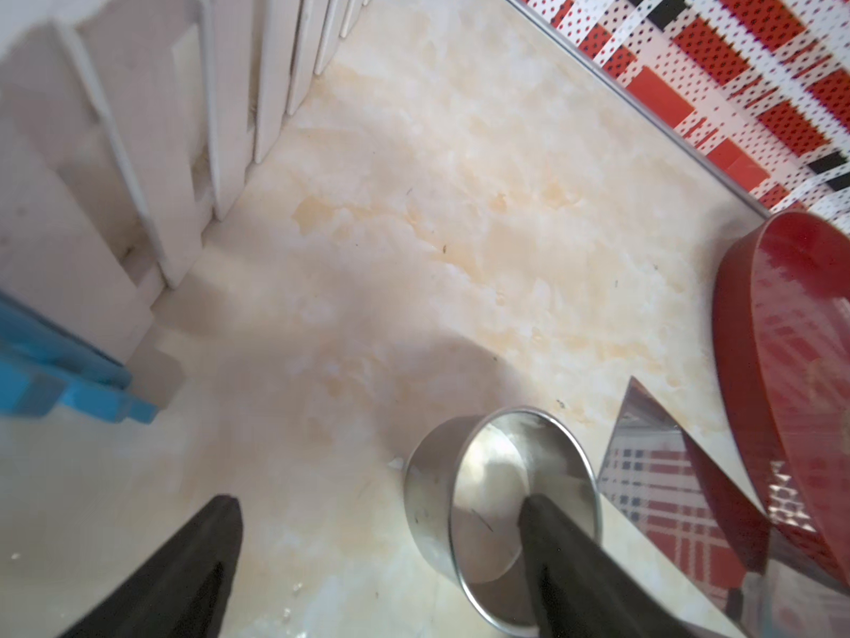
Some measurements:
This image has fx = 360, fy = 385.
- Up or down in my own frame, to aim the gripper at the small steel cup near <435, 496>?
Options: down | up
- down
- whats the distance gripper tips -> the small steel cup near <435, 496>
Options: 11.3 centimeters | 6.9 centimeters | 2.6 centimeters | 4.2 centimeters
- 4.2 centimeters
